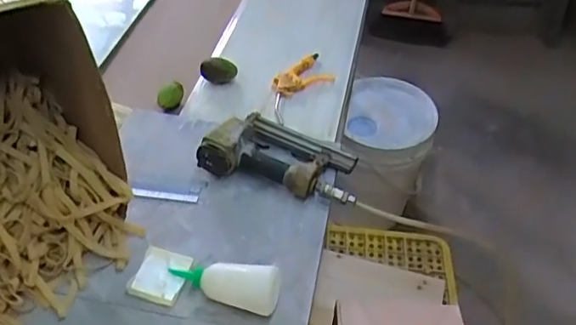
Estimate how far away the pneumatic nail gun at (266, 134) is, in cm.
93.8
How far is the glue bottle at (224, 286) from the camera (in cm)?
75.8
